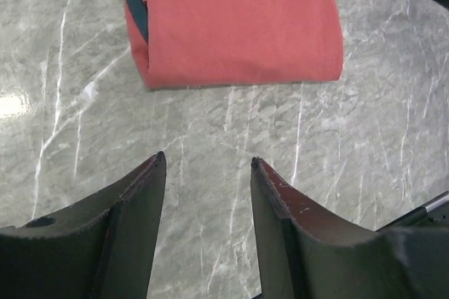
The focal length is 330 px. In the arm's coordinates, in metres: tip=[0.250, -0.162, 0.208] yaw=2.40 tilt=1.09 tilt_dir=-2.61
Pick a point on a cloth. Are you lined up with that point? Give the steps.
Cloth: at (240, 0)
Where the gripper would land if lowered vertically: (115, 164)
Gap right in the image: about 0.117 m
Gap up in the image: about 0.182 m
Image right, in the arm's axes = (cos(yaw), sin(yaw)) = (cos(2.40), sin(2.40)) = (-0.737, 0.675)
Image up, in the arm's axes = (-sin(yaw), cos(yaw)) = (-0.675, -0.737)
Move = gap right * image right + gap up * image up = 0.117 * (-0.737, 0.675) + 0.182 * (-0.675, -0.737) = (-0.209, -0.055) m
Target = tip + move = (0.250, -0.162) + (-0.209, -0.055) = (0.041, -0.217) m
Length of the move = sqrt((-0.209)^2 + (-0.055)^2) = 0.216 m
Lined up (within 0.02 m)? 0.216 >= 0.02, so no
